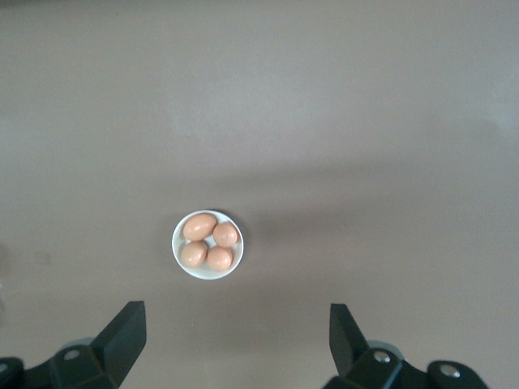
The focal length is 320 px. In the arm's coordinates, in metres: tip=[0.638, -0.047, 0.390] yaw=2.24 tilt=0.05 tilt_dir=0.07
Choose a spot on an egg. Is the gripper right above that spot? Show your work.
Egg: at (200, 224)
Spot straight below the gripper: (259, 195)
Offset right in the picture ≈ -0.096 m
Offset up in the picture ≈ -0.043 m
Picture right, in the arm's axes = (cos(yaw), sin(yaw)) = (cos(2.24), sin(2.24)) = (-0.620, 0.784)
Picture up, in the arm's axes = (-sin(yaw), cos(yaw)) = (-0.784, -0.620)
Move = offset right × picture right + offset up × picture up = -0.096 × (-0.620, 0.784) + (-0.043) × (-0.784, -0.620) = (0.093, -0.049) m
Goal = tip + move = (0.638, -0.047) + (0.093, -0.049) = (0.731, -0.096) m
Distance to move = √(0.093² + (-0.049)²) = 0.105 m
Lined up (within 0.02 m)? 0.105 ≥ 0.02, so no
